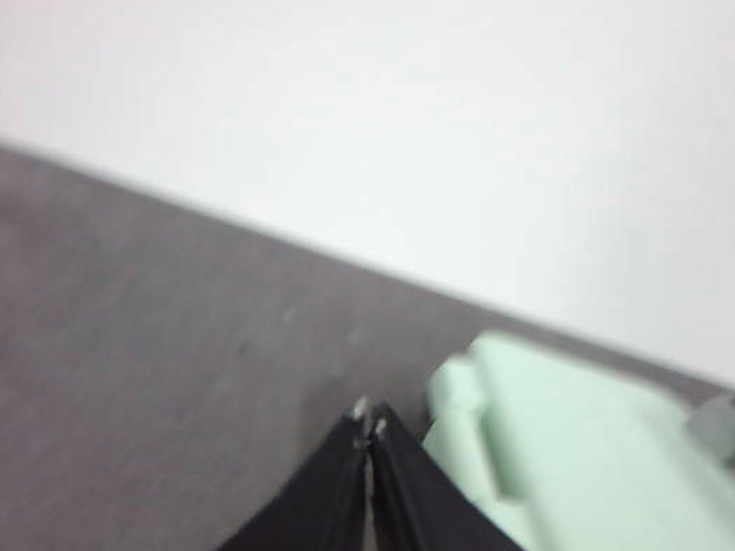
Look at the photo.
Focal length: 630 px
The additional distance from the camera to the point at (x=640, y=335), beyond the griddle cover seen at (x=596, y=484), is 499 mm.
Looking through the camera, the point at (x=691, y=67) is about 685 mm away.
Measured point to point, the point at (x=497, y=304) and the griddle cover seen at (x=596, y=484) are 482 mm apart.
